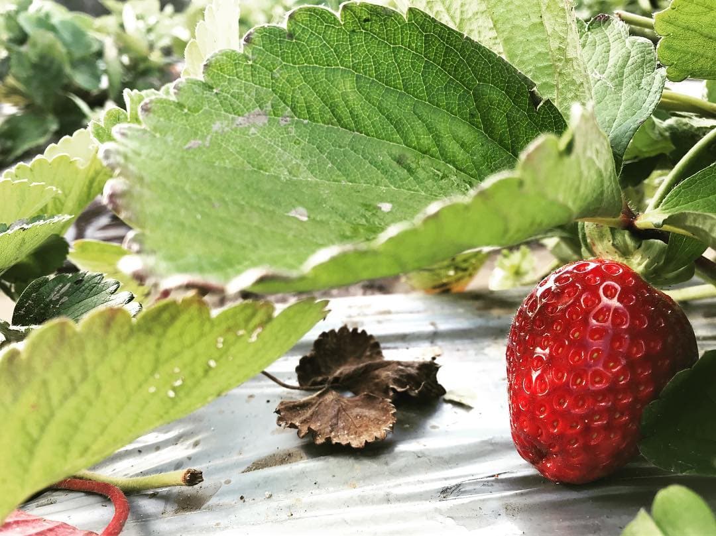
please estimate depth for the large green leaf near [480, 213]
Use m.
0.134 m
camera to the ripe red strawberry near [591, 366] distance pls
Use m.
0.185 m
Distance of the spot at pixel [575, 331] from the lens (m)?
0.187 m
